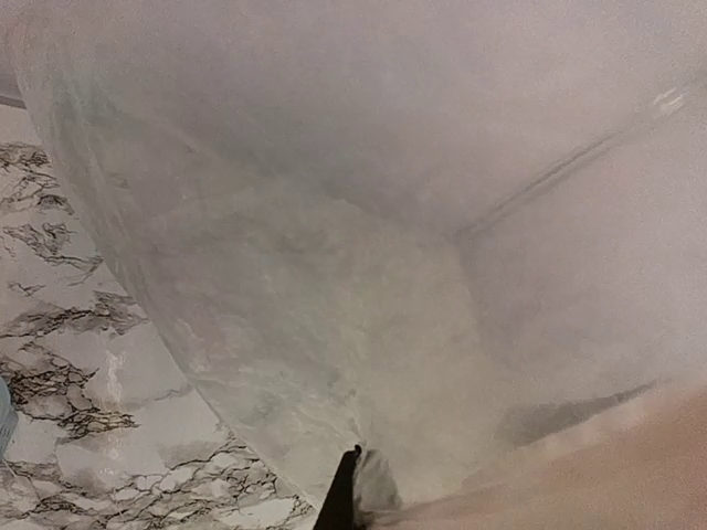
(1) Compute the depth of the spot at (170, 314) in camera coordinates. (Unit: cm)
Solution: 31.6 cm.
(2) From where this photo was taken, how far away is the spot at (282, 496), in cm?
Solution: 30.6 cm.
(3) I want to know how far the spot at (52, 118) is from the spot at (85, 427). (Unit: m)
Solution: 0.322 m.
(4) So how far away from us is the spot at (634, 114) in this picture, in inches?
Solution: 19.0 in.
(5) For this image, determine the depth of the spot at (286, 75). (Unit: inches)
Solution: 15.2 in.
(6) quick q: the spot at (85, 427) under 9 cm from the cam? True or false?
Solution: False.
